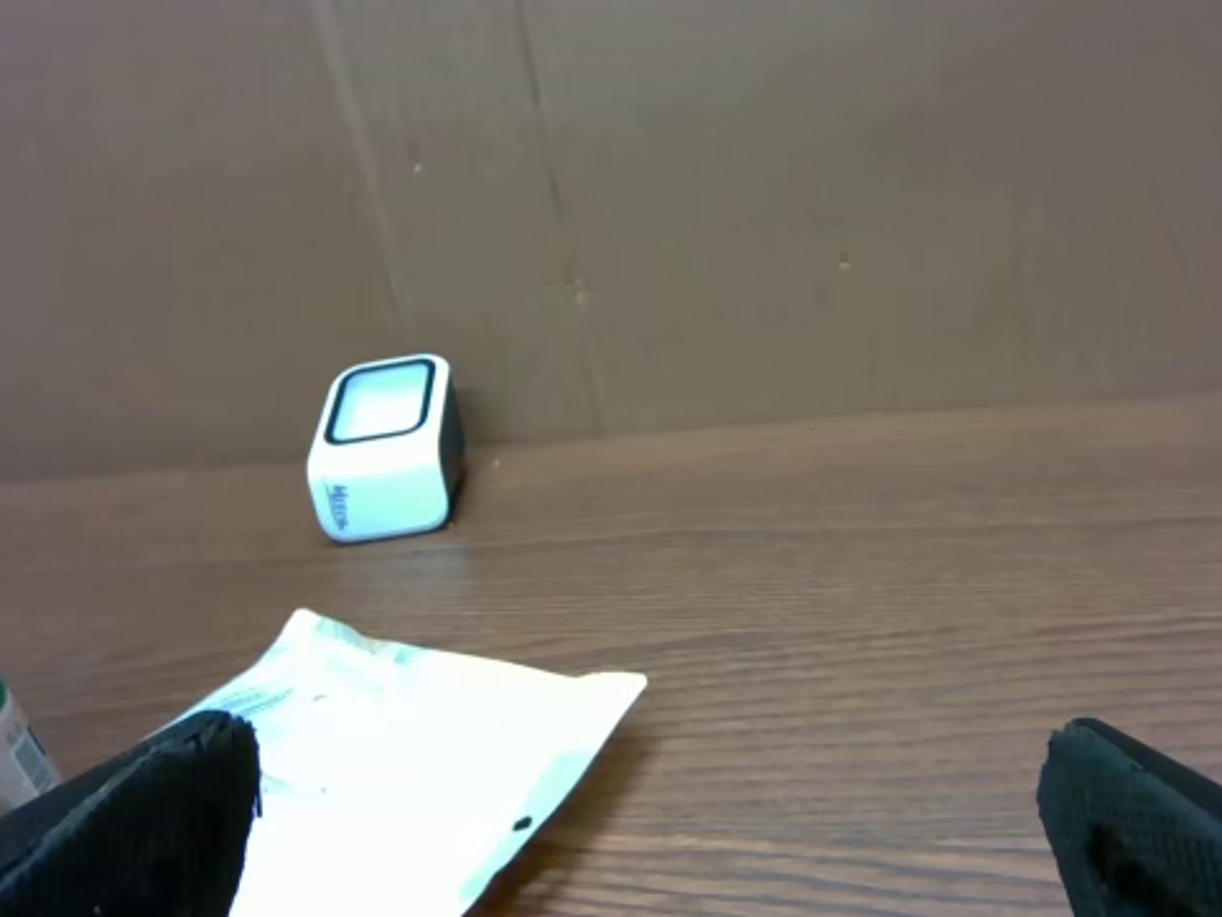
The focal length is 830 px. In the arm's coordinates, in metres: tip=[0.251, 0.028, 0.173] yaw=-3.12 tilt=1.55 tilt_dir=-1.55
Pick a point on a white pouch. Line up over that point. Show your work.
White pouch: pixel (426, 747)
Where the gripper would land: below the picture
Offset right in the picture ≈ -0.117 m
Offset up in the picture ≈ 0.176 m
Picture right, in the arm's axes = (cos(yaw), sin(yaw)) = (cos(-3.12), sin(-3.12)) = (-1.000, -0.022)
Picture up, in the arm's axes = (-sin(yaw), cos(yaw)) = (0.022, -1.000)
Move = offset right * picture right + offset up * picture up = -0.117 * (-1.000, -0.022) + 0.176 * (0.022, -1.000) = (0.121, -0.173) m
Goal = tip + move = (0.251, 0.028) + (0.121, -0.173) = (0.372, -0.145) m
Distance to move = sqrt(0.121^2 + (-0.173)^2) = 0.211 m
Lined up before the move (within 0.02 m)? 0.211 >= 0.02, so no
